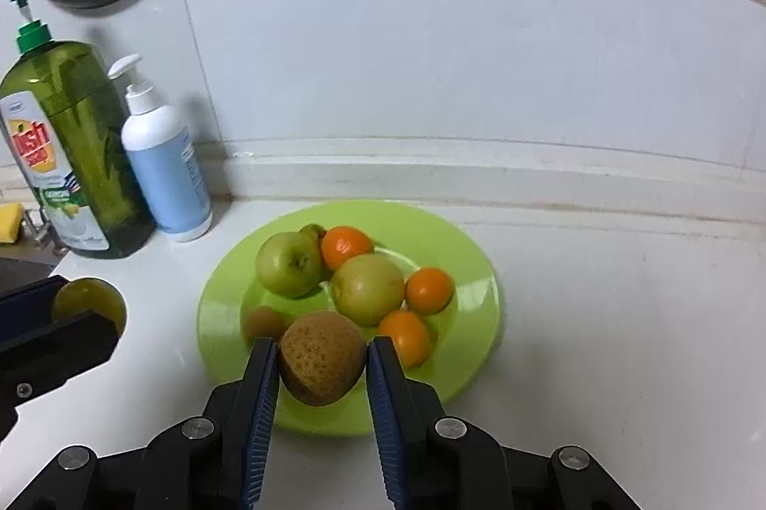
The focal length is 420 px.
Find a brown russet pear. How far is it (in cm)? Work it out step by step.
Position in the image: (321, 365)
Endpoints: (287, 390), (353, 323)
Size in the image = √((353 - 287)² + (390 - 323)²) = 94 px
Actual size ≈ 2.7 cm
Depth = focal length × actual size / size in the image = 420 × 2.7 / 94 = 12.1 cm
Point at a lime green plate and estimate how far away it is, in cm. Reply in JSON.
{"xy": [472, 259], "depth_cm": 30.8}
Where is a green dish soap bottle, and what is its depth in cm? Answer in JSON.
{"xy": [71, 156], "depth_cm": 32.1}
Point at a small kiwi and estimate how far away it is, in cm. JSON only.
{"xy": [266, 323], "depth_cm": 28.1}
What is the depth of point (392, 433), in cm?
8.2
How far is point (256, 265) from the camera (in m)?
0.314
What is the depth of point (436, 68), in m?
0.330
